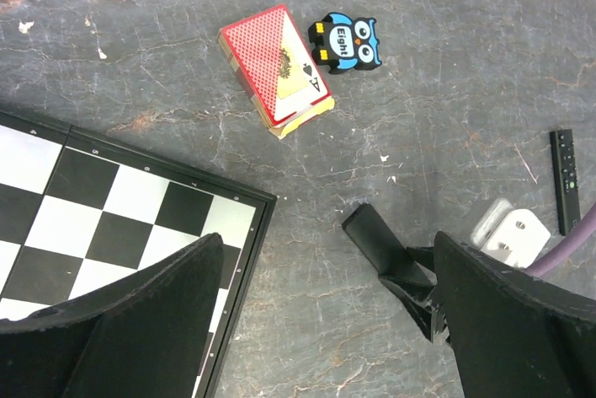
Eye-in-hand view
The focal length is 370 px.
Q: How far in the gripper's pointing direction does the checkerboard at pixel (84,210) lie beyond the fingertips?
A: Estimated 75 millimeters.
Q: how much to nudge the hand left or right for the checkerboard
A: Best guess: 172 millimeters to the left.
